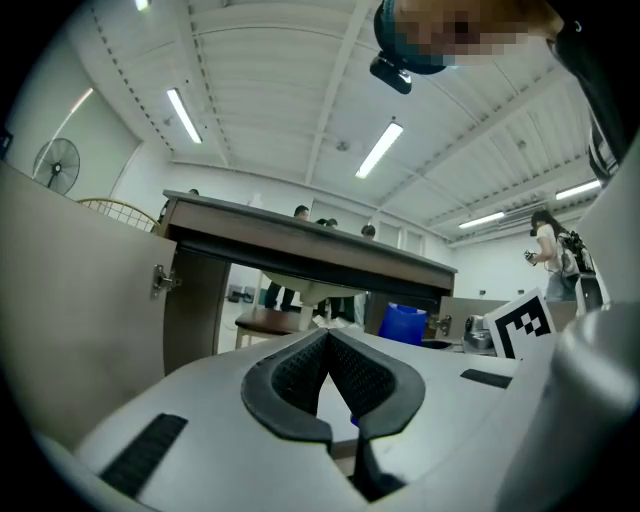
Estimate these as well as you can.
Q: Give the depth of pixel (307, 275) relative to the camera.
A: 11.1 inches
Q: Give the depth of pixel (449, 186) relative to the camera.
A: 89.7 inches
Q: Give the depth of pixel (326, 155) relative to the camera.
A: 97.7 inches
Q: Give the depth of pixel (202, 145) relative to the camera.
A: 93.1 inches
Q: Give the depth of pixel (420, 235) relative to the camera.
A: 154.9 inches
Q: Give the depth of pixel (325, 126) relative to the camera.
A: 73.8 inches
